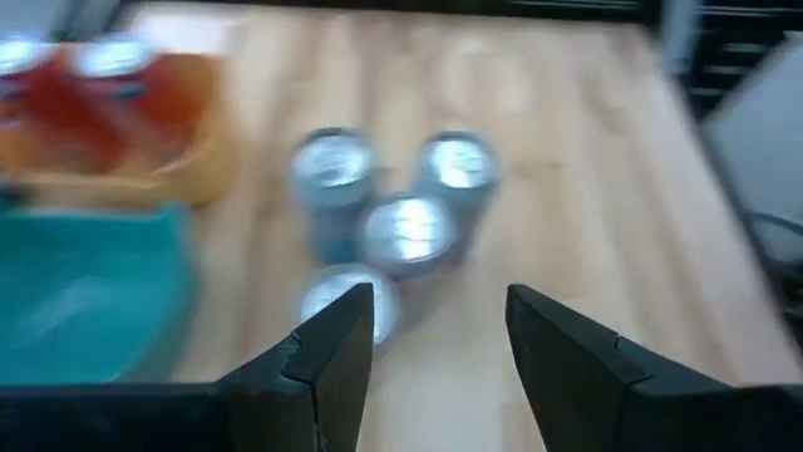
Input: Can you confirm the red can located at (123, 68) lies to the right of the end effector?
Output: no
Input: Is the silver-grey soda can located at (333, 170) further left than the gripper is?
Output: yes
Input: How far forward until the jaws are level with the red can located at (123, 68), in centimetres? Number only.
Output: 24.4
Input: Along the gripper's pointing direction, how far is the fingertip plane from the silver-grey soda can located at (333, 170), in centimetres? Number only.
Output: 18.2
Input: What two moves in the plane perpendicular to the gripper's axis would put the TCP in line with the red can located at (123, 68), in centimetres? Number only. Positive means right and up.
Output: [-23.3, 6.7]
